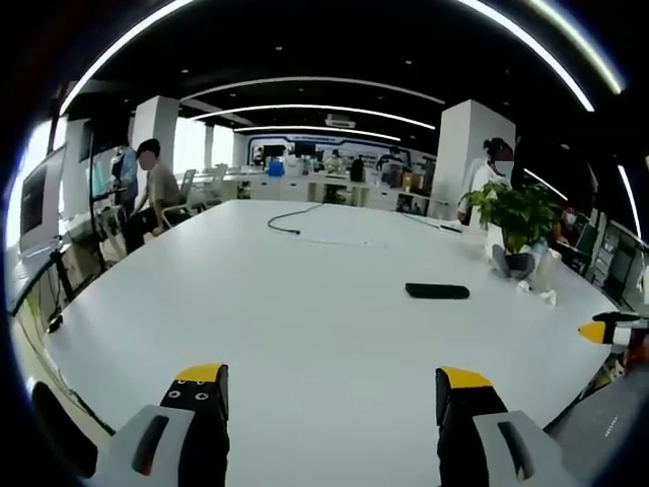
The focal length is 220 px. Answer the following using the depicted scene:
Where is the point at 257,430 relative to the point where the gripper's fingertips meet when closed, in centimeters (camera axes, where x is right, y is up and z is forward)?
(-7.1, -11.0, 2.0)

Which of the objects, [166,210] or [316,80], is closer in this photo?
[166,210]

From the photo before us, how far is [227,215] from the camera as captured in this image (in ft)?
2.591

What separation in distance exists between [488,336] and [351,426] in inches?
11.02

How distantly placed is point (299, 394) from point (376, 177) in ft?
10.978

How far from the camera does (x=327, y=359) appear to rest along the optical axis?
0.243m

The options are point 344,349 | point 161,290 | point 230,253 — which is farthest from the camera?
point 230,253

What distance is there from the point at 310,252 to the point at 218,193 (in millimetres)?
2507

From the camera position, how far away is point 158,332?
0.218 metres

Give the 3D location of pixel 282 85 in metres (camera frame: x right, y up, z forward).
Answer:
(-1.020, 3.342, 2.998)

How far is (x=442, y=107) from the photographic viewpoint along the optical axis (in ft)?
9.509

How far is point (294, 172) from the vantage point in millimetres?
3123

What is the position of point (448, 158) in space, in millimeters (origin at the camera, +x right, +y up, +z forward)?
(1808, 1620, 2801)

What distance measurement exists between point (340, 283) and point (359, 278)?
4.7 centimetres

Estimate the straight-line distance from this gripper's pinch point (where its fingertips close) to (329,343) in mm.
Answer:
155

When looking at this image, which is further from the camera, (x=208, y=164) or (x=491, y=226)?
(x=208, y=164)

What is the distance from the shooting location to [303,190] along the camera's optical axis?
2610mm

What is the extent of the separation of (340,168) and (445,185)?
2.543m

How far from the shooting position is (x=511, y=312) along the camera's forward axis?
1.133ft

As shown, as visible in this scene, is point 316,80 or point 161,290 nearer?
point 161,290

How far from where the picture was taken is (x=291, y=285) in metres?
0.385

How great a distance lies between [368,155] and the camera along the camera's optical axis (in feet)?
16.433

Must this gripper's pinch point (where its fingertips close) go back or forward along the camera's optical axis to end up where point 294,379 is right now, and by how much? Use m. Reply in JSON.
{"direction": "forward", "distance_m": 0.085}

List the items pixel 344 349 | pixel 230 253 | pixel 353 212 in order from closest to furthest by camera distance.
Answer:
1. pixel 344 349
2. pixel 230 253
3. pixel 353 212

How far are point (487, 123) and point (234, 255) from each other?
11.451 feet

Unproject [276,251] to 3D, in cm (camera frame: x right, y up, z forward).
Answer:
(-14.7, 2.2, 51.9)

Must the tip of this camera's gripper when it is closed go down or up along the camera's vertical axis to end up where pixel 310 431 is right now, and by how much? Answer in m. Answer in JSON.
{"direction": "down", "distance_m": 0.111}
